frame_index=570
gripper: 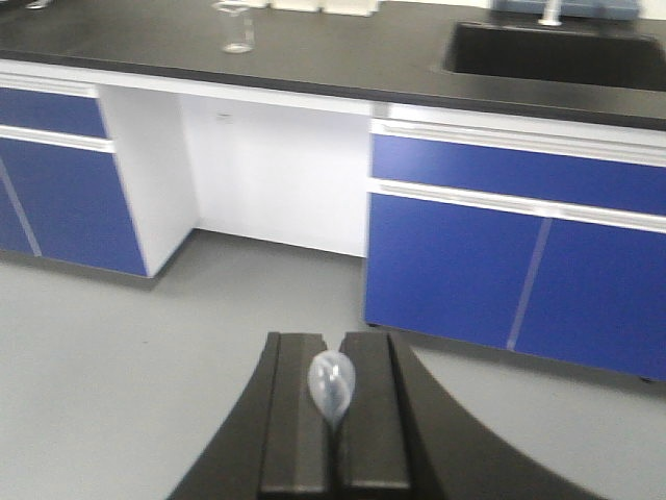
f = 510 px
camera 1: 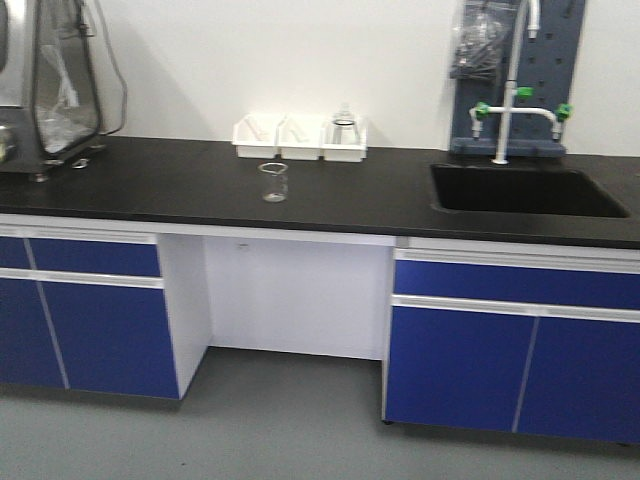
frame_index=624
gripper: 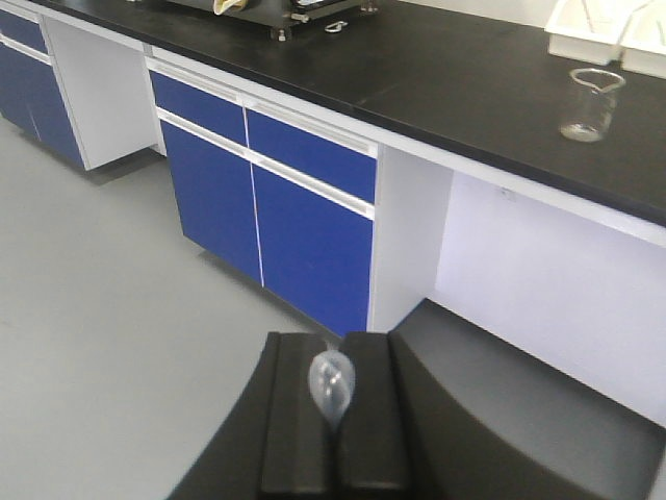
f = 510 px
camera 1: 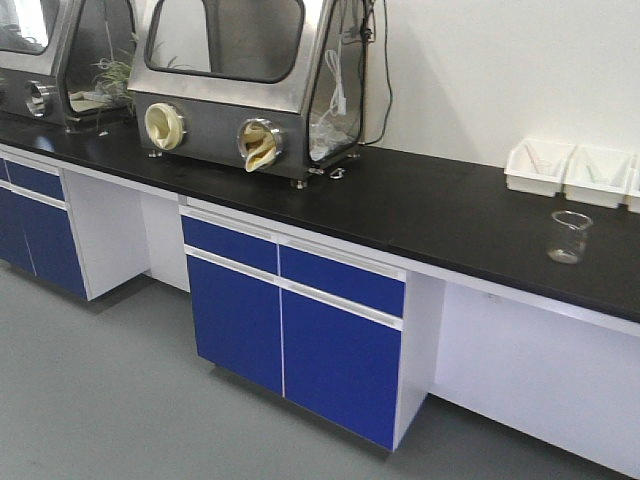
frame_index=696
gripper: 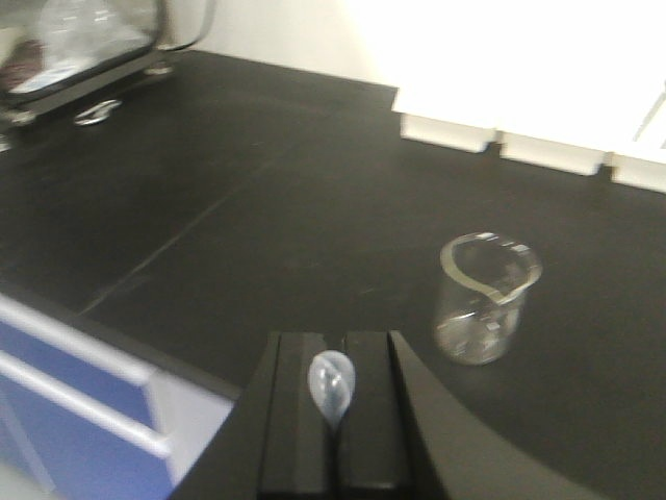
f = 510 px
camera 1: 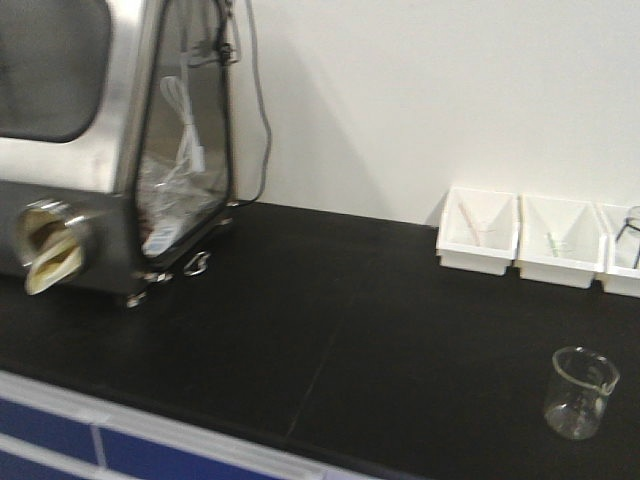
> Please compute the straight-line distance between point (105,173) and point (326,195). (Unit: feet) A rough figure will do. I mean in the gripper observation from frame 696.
1 foot
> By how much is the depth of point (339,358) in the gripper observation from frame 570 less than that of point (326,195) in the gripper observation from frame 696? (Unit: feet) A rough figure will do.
2 feet
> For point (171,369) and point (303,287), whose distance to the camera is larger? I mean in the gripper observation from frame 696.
Point (303,287)
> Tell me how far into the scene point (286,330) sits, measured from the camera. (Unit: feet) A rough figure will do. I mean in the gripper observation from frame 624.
5 feet
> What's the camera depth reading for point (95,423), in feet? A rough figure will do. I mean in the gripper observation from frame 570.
4 feet
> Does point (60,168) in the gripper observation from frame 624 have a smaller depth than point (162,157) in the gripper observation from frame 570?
No
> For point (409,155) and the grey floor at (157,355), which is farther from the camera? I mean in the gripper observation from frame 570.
The grey floor at (157,355)
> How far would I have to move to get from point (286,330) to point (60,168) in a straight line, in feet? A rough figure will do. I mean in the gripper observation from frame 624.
5 feet
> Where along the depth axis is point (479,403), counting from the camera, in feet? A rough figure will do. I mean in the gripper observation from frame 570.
4 feet
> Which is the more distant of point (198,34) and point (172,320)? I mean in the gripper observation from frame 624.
Point (172,320)
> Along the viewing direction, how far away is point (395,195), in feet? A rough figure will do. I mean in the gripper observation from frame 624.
4 feet
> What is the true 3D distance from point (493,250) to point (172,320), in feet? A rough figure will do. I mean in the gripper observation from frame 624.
3 feet
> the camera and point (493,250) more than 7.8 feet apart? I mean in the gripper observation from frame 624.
No
